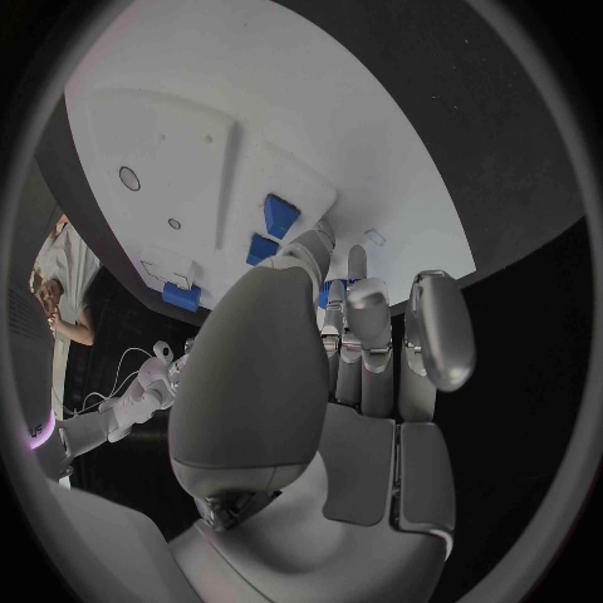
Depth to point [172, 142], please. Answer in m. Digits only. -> 0.062
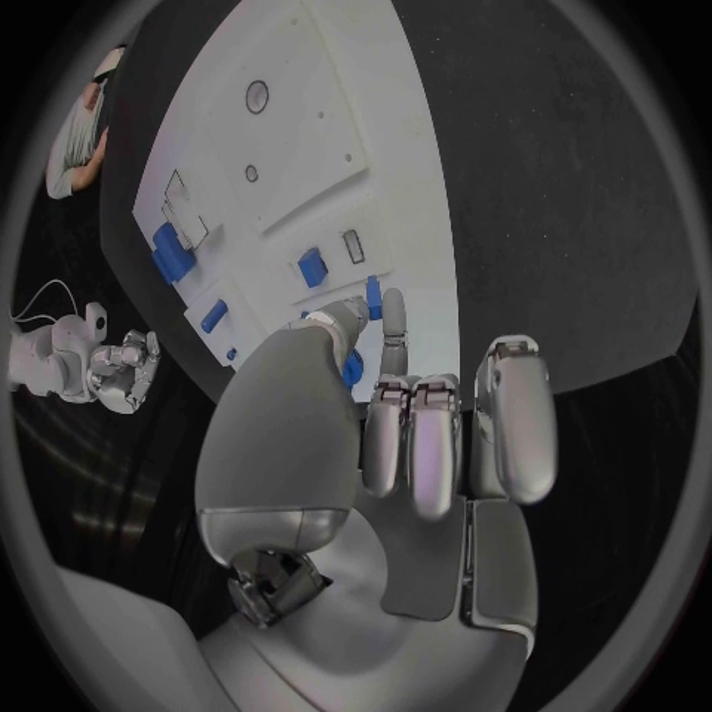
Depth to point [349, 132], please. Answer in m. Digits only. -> 0.099
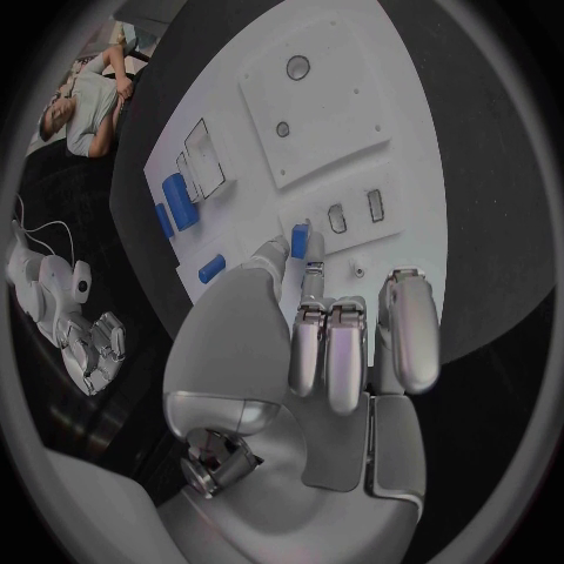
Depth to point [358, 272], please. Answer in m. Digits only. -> 0.144
